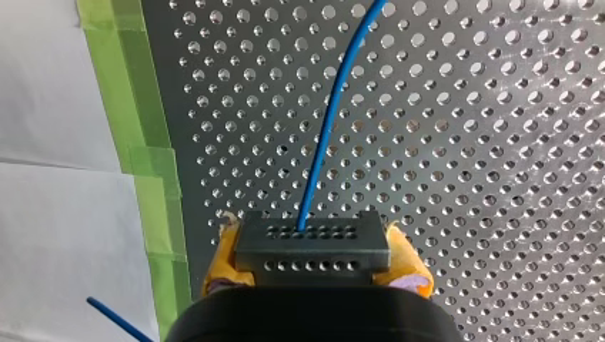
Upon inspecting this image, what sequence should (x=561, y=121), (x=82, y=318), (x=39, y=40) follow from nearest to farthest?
(x=561, y=121), (x=39, y=40), (x=82, y=318)

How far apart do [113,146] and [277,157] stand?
0.463 ft

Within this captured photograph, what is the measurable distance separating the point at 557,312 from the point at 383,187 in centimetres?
18.9

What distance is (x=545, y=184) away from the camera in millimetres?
321

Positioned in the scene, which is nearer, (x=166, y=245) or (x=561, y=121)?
(x=561, y=121)

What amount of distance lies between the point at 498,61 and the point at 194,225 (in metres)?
0.276

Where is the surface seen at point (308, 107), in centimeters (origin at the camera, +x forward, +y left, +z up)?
(32.2, -0.3, 5.7)

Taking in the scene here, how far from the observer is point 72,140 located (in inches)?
14.50

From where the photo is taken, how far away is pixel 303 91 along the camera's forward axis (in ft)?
1.044

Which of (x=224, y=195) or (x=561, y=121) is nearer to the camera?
(x=561, y=121)

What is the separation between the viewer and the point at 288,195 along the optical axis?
361 mm

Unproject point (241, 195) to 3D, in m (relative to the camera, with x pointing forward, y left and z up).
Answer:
(0.367, 0.054, -0.011)

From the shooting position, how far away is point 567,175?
316mm

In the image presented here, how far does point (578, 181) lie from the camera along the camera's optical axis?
31.8 centimetres

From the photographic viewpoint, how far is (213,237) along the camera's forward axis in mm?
390

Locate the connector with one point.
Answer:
(311, 248)

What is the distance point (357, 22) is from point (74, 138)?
0.832ft

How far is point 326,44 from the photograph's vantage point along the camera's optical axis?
30.3 cm
